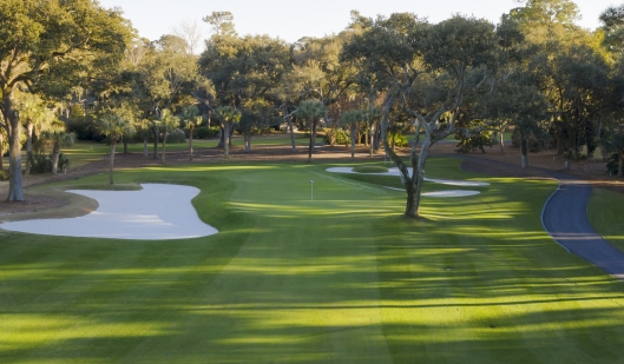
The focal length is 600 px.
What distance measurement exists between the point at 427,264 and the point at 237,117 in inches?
1964

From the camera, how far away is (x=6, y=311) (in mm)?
14985

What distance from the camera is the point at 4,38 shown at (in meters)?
27.5

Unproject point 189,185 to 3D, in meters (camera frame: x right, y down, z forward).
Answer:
(-8.89, 0.26, 43.27)

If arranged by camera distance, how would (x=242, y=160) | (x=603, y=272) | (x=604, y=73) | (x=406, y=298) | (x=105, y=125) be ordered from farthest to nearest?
(x=242, y=160)
(x=604, y=73)
(x=105, y=125)
(x=603, y=272)
(x=406, y=298)

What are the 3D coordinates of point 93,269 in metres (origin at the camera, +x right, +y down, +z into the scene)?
(-6.92, 2.77, 18.85)

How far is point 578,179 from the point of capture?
153 ft

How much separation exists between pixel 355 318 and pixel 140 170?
43884 millimetres

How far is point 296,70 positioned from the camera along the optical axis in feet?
234

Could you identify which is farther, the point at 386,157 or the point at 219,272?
the point at 386,157

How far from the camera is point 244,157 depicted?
2682 inches

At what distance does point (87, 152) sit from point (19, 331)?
62555 millimetres

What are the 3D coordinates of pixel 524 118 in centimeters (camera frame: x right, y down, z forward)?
(1761, -527, 4987)

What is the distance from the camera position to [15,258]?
19787 millimetres

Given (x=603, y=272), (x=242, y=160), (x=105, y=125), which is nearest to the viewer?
(x=603, y=272)

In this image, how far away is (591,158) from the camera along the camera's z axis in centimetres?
6072

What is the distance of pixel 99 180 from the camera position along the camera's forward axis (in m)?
44.7

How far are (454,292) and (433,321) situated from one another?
2.63 metres

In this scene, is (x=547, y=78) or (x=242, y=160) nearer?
(x=547, y=78)

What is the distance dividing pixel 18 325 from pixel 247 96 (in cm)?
6373

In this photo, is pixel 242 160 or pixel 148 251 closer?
pixel 148 251

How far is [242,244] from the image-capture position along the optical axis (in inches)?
858

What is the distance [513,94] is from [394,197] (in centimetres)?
1819
